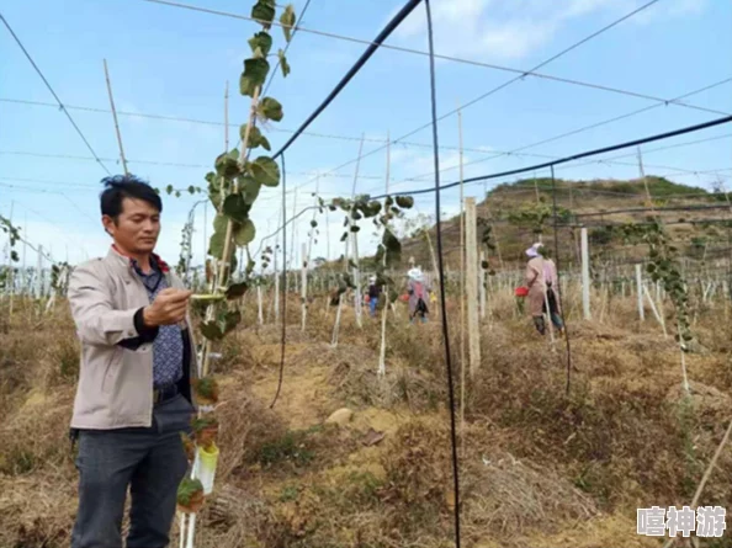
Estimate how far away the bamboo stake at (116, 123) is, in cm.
157.4
